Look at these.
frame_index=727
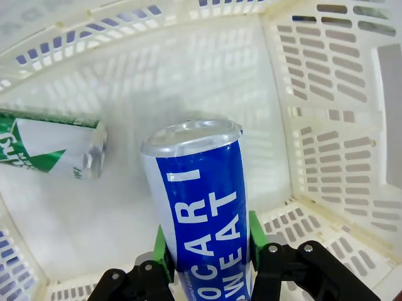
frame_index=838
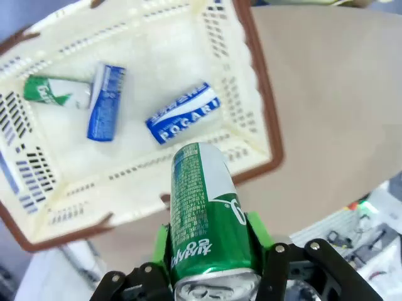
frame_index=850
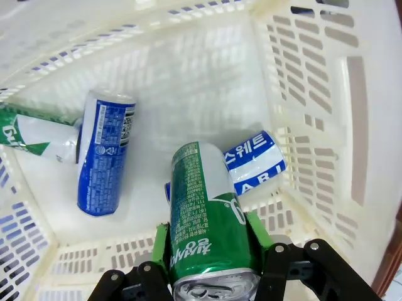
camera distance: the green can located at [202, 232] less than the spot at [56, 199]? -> yes
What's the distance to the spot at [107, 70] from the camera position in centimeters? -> 22.1cm
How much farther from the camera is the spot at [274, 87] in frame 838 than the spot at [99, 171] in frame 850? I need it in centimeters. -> 23.4cm
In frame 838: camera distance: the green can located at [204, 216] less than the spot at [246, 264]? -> no
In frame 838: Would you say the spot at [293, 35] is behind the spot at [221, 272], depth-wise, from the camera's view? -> yes
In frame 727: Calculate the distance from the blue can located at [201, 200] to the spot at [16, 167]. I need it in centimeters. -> 20.6cm
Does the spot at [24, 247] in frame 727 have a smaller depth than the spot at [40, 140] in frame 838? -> yes
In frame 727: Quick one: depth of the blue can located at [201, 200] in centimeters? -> 10.0cm
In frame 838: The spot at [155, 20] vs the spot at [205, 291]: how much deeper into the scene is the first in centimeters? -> 24.8cm
